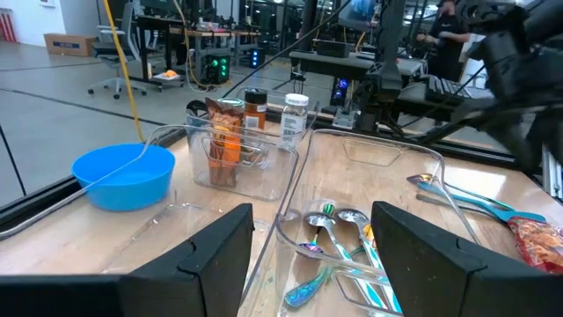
camera-nearest of the spot at (19, 136) and the spot at (75, 217):
the spot at (75, 217)
the spot at (328, 67) depth value:
1025mm
the spot at (515, 206) camera distance:
475mm
est. distance the spot at (75, 217) to the spot at (19, 136):
2455mm
camera depth of the spot at (408, 248):
79mm
depth reading for the spot at (178, 178):
441mm
